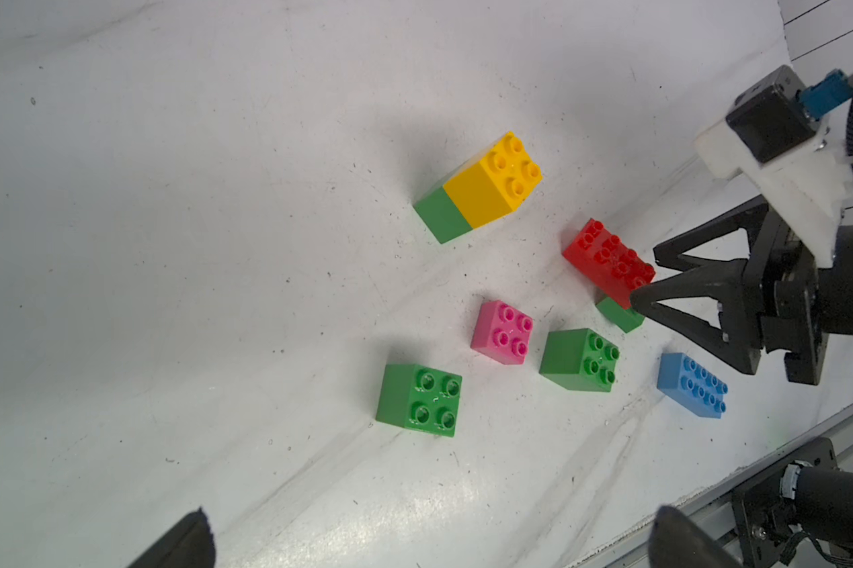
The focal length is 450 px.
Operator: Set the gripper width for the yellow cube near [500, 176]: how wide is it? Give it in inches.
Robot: 1.3 inches.
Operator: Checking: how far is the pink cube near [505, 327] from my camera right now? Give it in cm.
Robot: 29.8 centimetres.
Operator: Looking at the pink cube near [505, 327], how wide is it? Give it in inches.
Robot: 1.4 inches.
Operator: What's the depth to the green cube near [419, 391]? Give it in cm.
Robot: 23.9 centimetres.
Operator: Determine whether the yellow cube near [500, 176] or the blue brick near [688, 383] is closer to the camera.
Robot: The yellow cube.
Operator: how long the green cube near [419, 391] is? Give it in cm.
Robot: 4.4 centimetres.
